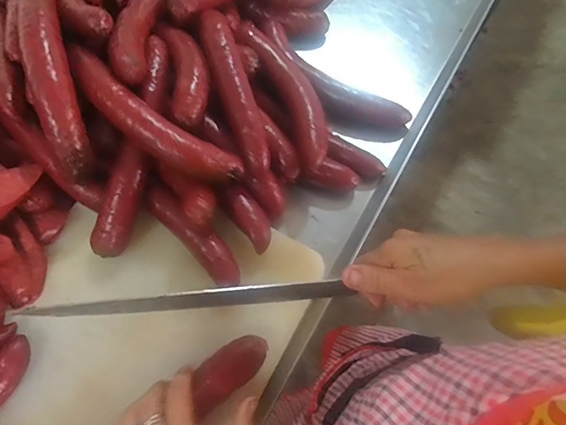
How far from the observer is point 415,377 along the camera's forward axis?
0.30 meters

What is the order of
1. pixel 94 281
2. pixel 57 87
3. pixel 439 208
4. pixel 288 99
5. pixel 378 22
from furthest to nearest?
pixel 439 208, pixel 378 22, pixel 288 99, pixel 94 281, pixel 57 87

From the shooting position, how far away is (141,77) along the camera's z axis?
1.303 feet

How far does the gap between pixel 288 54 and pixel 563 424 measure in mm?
474

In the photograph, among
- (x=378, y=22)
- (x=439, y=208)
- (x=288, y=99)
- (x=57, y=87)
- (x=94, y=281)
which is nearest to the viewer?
(x=57, y=87)

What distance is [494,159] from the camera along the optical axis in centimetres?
161.5

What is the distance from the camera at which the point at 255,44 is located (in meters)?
0.50

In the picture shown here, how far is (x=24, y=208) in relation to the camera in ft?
1.36

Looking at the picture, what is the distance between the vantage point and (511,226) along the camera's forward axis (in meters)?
1.34

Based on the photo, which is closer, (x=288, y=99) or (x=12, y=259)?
(x=12, y=259)

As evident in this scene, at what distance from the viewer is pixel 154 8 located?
0.47m

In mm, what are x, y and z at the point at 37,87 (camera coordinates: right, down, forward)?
(-240, -122, 365)

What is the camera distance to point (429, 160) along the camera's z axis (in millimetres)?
1510

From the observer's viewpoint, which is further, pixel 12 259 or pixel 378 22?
pixel 378 22

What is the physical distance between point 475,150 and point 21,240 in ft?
5.18

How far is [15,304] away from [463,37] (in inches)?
25.45

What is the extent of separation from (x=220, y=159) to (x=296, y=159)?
3.65 inches

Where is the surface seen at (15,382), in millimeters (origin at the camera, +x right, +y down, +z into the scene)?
(-265, 169, 372)

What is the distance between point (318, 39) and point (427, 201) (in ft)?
3.22

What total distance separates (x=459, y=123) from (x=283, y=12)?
1296mm

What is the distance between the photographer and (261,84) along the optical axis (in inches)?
20.12

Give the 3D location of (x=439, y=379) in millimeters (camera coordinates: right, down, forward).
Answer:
(103, 111, 281)
